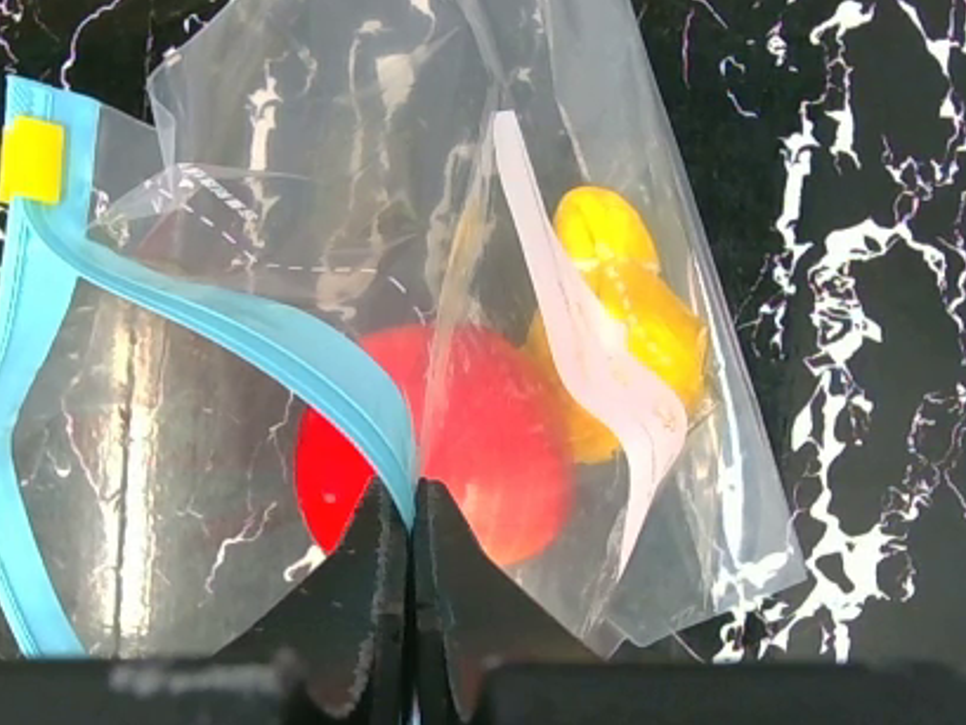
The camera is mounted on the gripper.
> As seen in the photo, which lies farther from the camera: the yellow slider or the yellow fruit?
The yellow fruit.
